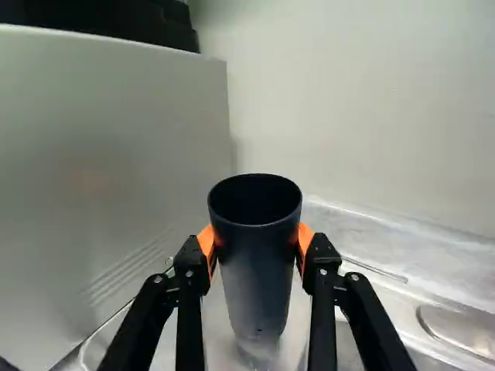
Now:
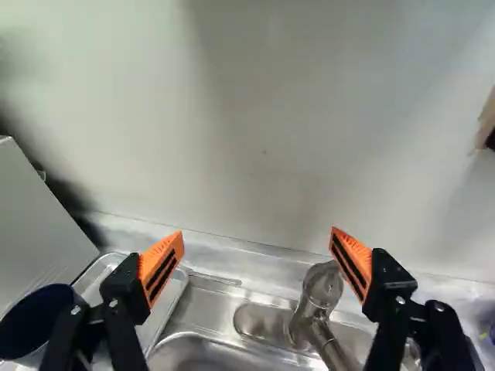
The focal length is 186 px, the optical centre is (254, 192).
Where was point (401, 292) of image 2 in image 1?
on the gripper
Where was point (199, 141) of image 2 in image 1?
[432, 71]
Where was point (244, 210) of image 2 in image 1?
[452, 172]
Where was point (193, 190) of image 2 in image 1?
[383, 142]
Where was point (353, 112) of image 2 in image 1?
out of view
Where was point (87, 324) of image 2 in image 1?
on the gripper
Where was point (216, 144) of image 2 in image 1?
[455, 74]
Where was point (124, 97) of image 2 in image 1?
[353, 26]
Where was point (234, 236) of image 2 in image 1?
[410, 214]
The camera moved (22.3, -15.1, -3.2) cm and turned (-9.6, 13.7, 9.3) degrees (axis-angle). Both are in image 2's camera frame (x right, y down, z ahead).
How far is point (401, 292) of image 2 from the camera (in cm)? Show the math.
In image 1: it moves with the camera, so can't triangulate
Depth by eye ≈ 10.6 cm
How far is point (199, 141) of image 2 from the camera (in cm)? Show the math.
In image 1: (432, 71)
Lens distortion: too large to triangulate
Depth by eye ≈ 27.6 cm
